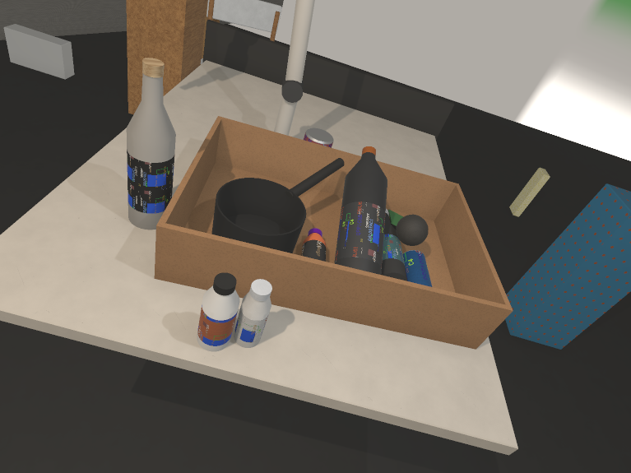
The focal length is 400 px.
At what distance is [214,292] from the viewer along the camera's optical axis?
54.1 centimetres

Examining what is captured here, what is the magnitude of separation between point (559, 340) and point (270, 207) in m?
1.90

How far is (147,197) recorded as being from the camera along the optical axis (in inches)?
27.58

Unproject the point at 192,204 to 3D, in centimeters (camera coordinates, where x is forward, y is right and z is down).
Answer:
(80.3, -24.7, -6.4)

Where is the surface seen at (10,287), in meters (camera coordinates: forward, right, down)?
(0.588, -0.451, 0.075)

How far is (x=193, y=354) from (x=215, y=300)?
0.364 feet

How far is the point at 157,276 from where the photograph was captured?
66.9cm

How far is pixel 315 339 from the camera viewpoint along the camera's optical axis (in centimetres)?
67.3

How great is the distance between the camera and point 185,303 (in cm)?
65.4

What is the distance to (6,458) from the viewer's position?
112.0cm

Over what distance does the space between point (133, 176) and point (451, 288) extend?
2.194 ft

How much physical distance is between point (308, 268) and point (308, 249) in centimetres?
12.8

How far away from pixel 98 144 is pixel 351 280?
217.6 cm

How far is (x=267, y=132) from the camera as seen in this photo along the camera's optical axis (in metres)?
0.91

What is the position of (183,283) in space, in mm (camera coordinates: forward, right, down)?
(676, -223, 80)

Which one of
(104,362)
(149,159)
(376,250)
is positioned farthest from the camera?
(104,362)

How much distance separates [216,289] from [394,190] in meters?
0.60

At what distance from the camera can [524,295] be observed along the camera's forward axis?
6.724ft

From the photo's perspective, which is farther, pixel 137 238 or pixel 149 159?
pixel 137 238

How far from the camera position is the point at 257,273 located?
0.65 m

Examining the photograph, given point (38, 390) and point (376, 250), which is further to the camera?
point (38, 390)

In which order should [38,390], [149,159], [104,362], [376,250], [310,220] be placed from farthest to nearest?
[104,362], [38,390], [310,220], [376,250], [149,159]
